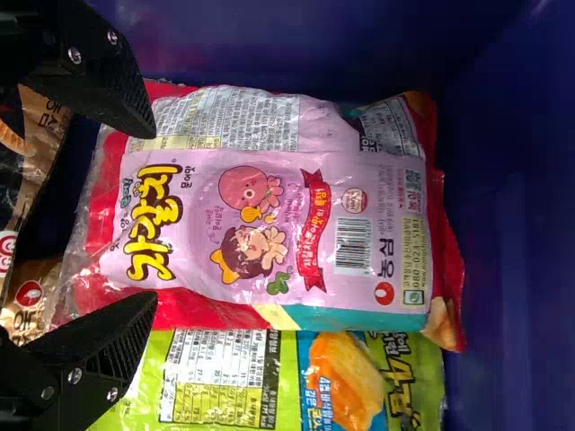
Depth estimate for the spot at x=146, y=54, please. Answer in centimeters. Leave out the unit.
24.8
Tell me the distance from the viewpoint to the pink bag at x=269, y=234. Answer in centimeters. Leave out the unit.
19.2
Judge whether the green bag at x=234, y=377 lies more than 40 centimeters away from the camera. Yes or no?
No.
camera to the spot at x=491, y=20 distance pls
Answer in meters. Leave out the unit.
0.196
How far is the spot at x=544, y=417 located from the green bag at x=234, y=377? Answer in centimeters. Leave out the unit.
15.2
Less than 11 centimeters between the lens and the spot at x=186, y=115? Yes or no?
No.
